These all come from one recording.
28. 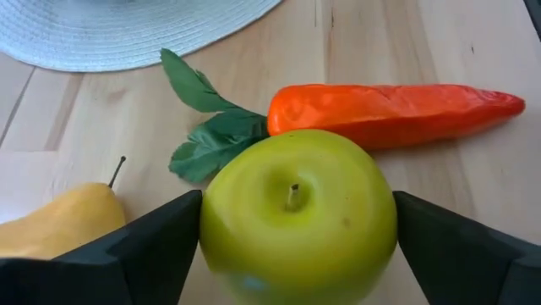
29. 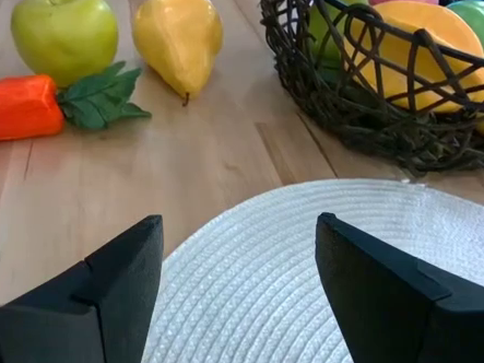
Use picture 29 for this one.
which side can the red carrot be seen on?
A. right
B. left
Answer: B. left
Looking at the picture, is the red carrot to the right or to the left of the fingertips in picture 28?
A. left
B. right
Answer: B. right
